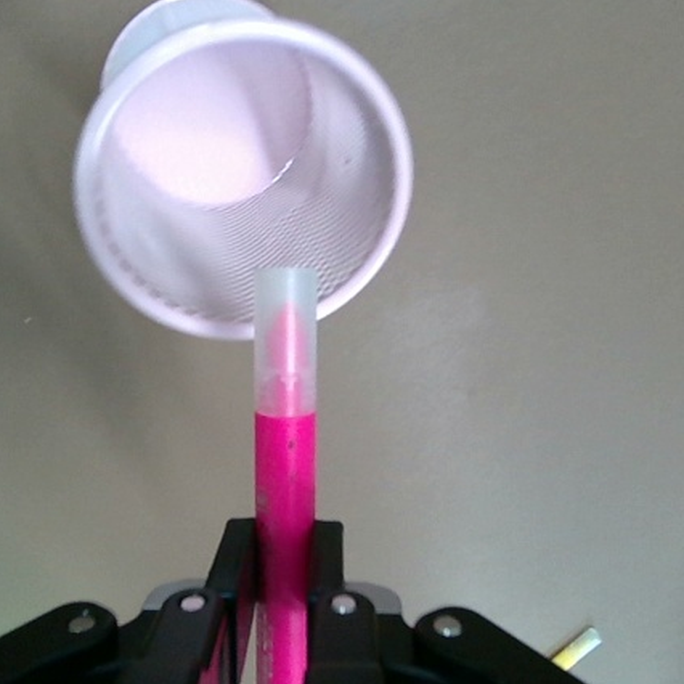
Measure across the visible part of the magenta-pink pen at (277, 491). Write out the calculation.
True size ≈ 1.4 cm
Edges: (256, 491), (313, 492)
Size in pixels = √((313 − 256)² + (492 − 491)²) = 57 px
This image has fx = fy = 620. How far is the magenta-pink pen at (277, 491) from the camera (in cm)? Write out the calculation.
Distance from the camera = focal length × true size / size in pixels = 620 × 1.4 / 57 = 15.2 cm
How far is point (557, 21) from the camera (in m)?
0.27
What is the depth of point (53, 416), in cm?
30.8
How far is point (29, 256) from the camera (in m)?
0.26
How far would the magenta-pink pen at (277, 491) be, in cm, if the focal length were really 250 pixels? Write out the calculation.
Distance from the camera = focal length × true size / size in pixels = 250 × 1.4 / 57 = 6.1 cm
